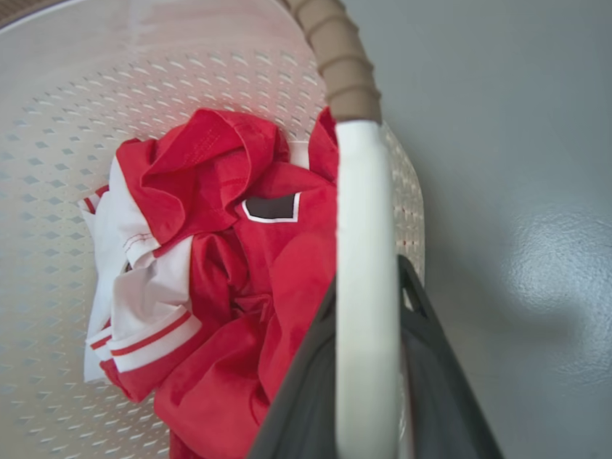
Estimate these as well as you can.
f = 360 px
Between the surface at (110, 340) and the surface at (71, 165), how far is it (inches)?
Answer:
5.0
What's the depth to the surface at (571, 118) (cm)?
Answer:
15.6
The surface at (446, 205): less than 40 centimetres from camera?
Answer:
Yes
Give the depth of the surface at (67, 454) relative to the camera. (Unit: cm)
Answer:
21.4
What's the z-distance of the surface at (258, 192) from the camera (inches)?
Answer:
7.8
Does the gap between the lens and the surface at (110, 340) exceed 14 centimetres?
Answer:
Yes
